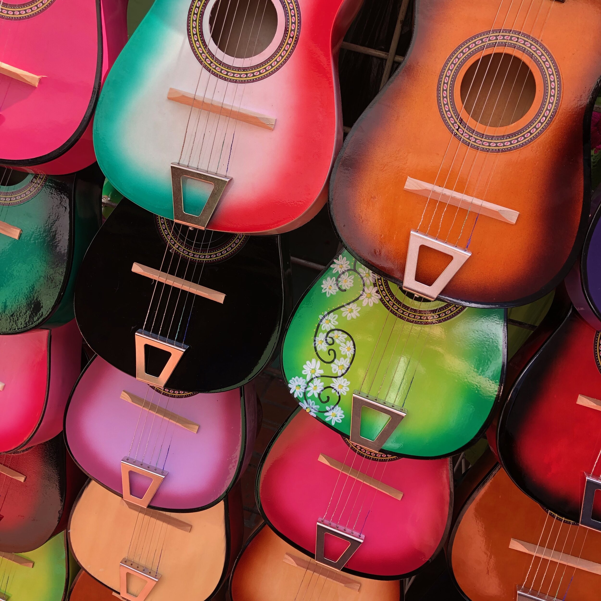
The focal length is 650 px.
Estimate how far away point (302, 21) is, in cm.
61.2
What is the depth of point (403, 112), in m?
0.592
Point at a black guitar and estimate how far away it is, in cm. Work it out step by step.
Pixel: (183, 300)
Edges: (78, 277), (284, 322)
Span in the image = sqrt((284 - 78)^2 + (322 - 277)^2) = 211 px
Real span: about 23.3 cm
Distance = focal length * real span / span in the image = 650 * 23.3 / 211 = 71.8 cm
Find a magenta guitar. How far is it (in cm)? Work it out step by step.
Pixel: (352, 501)
Edges: (260, 465), (444, 537)
Span in the image = sqrt((444 - 260)^2 + (537 - 465)^2) = 198 px
Real span: about 23.2 cm
Distance = focal length * real span / span in the image = 650 * 23.2 / 198 = 76.2 cm
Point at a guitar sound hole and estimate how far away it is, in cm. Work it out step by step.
Pixel: (497, 89)
Edges: (467, 113), (528, 66)
Span in the image = sqrt((528 - 467)^2 + (113 - 66)^2) = 77 px
Real span: about 7.3 cm
Distance = focal length * real span / span in the image = 650 * 7.3 / 77 = 61.6 cm
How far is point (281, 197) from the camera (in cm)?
61.8
